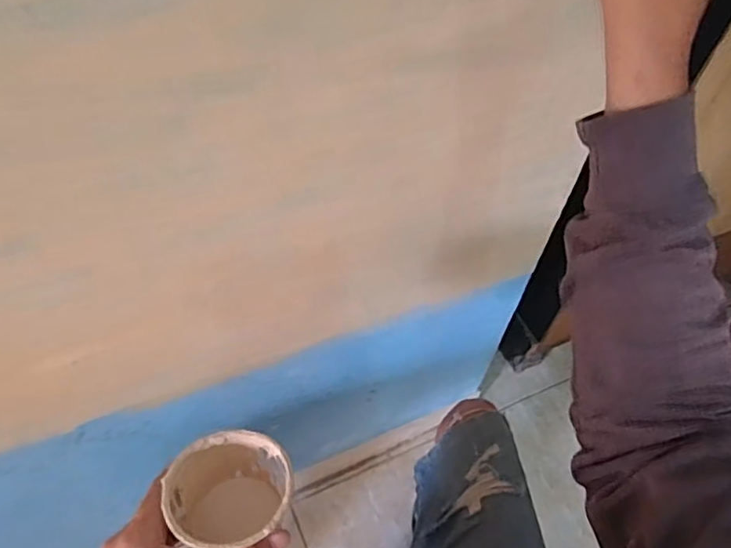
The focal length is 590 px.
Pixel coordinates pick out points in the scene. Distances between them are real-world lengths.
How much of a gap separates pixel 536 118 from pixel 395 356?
17.17 inches

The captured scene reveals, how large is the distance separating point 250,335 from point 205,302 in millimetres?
103

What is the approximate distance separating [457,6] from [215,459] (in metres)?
0.391

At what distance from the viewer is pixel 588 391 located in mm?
372

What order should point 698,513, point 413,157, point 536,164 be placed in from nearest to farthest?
point 698,513, point 413,157, point 536,164

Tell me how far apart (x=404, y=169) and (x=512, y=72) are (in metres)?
0.131

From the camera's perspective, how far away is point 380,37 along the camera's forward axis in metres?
0.451

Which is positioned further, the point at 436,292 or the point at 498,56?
the point at 436,292

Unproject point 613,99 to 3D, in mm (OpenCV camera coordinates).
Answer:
(135, -94, 322)

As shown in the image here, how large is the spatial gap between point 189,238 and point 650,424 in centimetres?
38.8

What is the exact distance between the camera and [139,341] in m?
0.630

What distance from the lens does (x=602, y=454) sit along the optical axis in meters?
0.365

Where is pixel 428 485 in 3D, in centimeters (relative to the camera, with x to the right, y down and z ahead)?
(7.6, 25.8, 70.7)

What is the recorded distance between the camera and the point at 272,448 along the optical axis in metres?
0.445

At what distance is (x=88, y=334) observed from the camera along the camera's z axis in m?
0.578

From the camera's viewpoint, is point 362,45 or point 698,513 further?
point 362,45

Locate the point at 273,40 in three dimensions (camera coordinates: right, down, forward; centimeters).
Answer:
(-6.2, -15.7, 41.5)

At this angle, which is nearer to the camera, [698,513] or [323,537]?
[698,513]

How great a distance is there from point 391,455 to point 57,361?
77.7 centimetres

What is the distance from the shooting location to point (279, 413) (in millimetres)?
860

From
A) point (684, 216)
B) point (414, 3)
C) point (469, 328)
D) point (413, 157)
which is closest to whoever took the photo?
point (684, 216)

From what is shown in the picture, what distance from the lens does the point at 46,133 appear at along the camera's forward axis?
401mm

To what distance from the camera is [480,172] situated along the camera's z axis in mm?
648
